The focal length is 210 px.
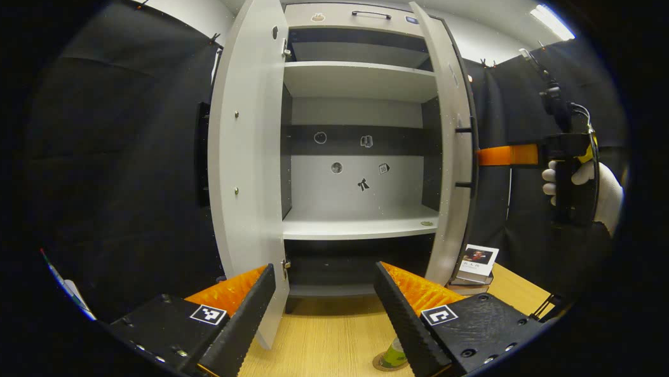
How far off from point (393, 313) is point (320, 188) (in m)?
0.661

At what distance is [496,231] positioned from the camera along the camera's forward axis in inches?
42.65

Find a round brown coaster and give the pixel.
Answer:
(378,363)

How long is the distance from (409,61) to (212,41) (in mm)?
1115

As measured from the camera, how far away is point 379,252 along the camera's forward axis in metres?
0.785

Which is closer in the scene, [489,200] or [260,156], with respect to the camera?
[260,156]

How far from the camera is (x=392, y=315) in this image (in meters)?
0.100

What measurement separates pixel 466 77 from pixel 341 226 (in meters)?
0.582

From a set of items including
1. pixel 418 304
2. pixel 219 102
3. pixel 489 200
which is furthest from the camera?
pixel 489 200

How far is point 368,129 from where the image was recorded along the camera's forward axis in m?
0.717

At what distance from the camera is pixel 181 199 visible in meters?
0.779

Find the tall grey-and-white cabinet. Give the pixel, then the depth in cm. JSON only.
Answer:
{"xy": [359, 79], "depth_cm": 50.2}

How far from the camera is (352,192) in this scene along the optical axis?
29.98 inches

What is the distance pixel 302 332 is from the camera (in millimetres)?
450

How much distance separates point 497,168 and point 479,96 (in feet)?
1.831

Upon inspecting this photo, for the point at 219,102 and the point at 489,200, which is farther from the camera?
the point at 489,200

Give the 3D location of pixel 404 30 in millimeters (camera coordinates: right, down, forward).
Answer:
(208, -515, 394)

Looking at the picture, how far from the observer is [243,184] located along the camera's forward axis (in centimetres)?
25.5

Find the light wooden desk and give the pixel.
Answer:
[327, 346]

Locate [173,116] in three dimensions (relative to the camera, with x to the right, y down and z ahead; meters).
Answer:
(-0.738, -0.365, 0.668)
